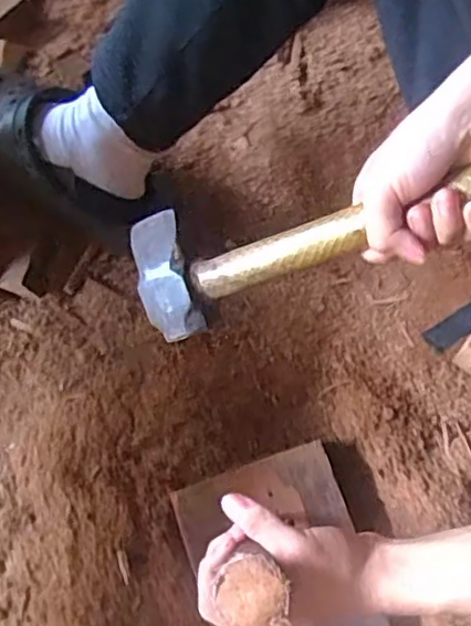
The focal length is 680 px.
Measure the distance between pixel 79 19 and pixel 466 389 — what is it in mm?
603

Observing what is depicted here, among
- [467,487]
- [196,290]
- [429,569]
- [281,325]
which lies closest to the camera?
[429,569]

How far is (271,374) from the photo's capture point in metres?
0.640

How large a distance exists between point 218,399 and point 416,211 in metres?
0.308

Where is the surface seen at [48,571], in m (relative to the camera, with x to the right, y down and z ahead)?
(-0.167, 0.231, 0.610)

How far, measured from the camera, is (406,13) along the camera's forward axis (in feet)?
1.404

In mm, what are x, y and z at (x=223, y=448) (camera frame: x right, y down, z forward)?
(-11, 127, 634)

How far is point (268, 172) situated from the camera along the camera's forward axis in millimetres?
706

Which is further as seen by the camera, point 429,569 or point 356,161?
point 356,161

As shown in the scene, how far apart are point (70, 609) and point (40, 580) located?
4.6 cm

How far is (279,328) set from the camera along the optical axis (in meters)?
0.652

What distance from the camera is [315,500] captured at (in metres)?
0.586

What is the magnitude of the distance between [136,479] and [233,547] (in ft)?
0.779

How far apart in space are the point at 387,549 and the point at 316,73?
510mm

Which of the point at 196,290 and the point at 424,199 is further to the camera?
the point at 196,290

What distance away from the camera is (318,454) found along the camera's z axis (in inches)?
23.59

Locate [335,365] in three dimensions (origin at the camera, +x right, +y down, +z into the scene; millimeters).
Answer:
(95, 51, 644)

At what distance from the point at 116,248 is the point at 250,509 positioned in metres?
0.375

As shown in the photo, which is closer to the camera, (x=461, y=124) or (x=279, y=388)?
(x=461, y=124)

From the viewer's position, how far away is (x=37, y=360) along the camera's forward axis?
0.663m

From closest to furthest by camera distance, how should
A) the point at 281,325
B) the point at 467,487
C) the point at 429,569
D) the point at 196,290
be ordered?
the point at 429,569 → the point at 196,290 → the point at 467,487 → the point at 281,325

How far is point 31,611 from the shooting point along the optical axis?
60.2 cm

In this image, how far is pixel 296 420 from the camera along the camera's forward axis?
0.636 metres
